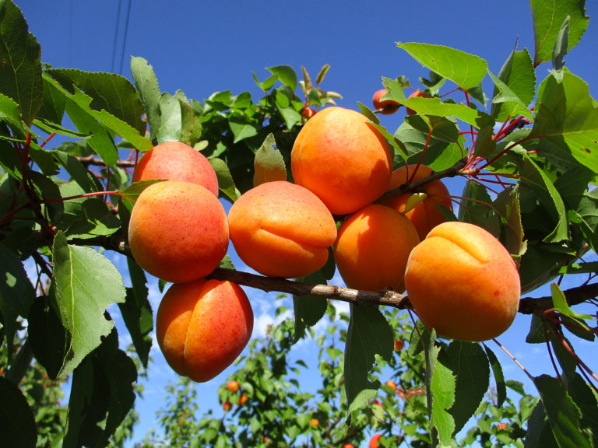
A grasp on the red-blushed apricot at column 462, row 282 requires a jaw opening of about 52 mm.
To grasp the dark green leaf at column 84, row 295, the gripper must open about 33 mm.
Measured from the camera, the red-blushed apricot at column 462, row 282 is 257 mm away.
